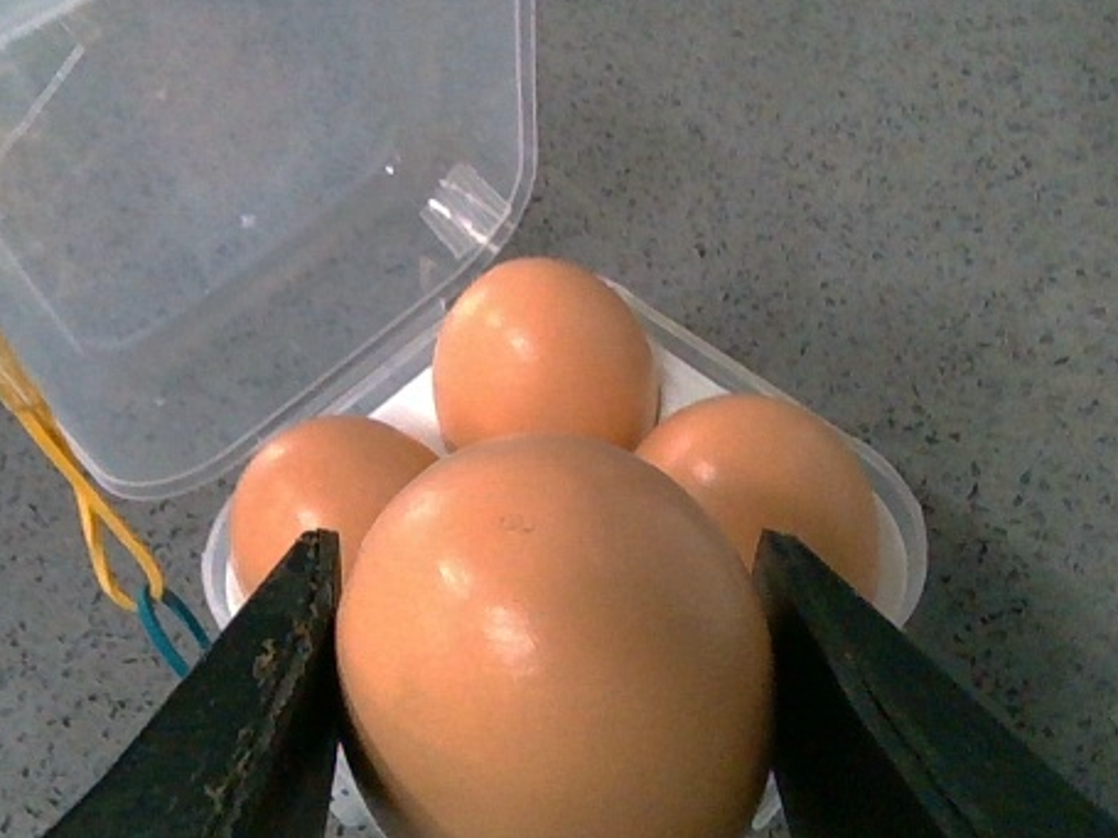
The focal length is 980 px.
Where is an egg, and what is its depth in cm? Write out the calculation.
Pixel: (556, 654)
Edges: (342, 680), (770, 680)
Size in pixels = 770 - 342 = 428 px
Real size ≈ 3.7 cm
Distance = focal length * real size / size in pixels = 980 * 3.7 / 428 = 8.5 cm
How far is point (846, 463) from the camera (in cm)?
14.9
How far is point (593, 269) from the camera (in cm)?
25.5
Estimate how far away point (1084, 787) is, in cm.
16.1
